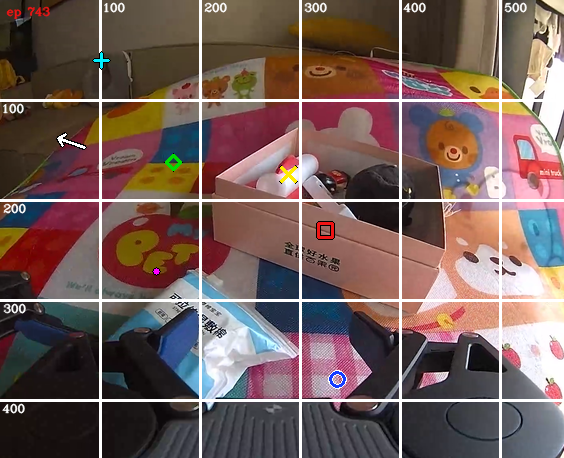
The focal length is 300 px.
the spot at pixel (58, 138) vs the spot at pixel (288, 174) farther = the spot at pixel (58, 138)
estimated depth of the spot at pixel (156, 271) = 24.8 centimeters
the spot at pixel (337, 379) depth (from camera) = 18.0 centimeters
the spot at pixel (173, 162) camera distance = 44.7 centimeters
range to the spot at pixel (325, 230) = 22.9 centimeters
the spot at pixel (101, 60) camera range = 112.9 centimeters
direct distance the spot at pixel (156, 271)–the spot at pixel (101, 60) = 147.8 centimeters
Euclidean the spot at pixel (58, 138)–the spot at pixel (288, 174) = 107.1 centimeters
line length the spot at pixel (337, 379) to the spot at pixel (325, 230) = 11.0 centimeters
